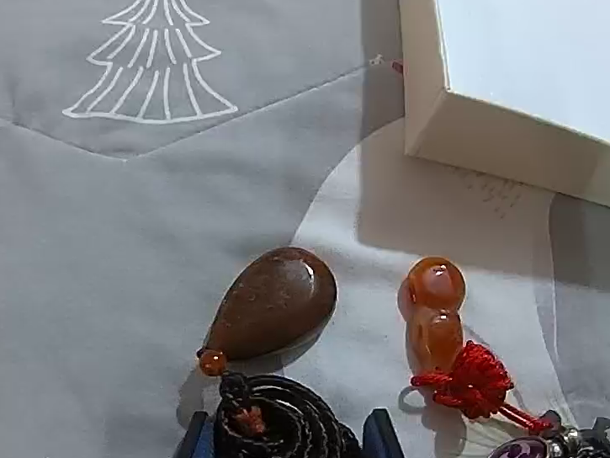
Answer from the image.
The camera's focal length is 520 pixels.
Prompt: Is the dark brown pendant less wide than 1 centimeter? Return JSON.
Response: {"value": false}

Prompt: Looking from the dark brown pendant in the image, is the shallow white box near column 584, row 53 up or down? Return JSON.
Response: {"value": "up"}

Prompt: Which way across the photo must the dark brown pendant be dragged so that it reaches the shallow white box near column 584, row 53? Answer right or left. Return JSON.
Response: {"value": "right"}

